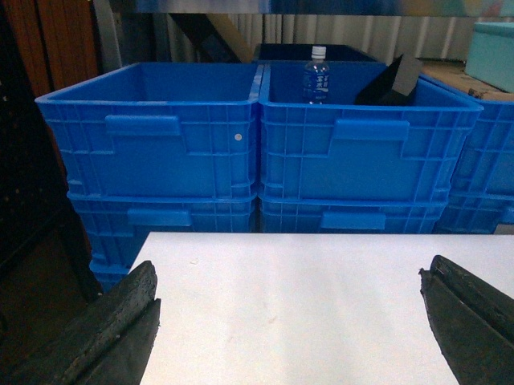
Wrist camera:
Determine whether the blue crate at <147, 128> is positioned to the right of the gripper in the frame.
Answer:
No
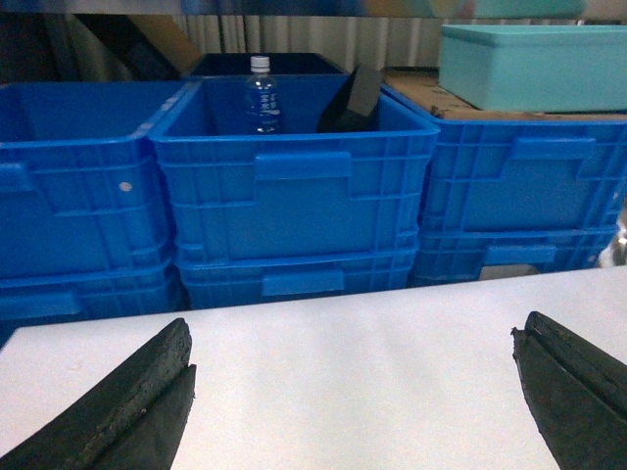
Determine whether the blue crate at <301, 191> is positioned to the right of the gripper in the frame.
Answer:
No
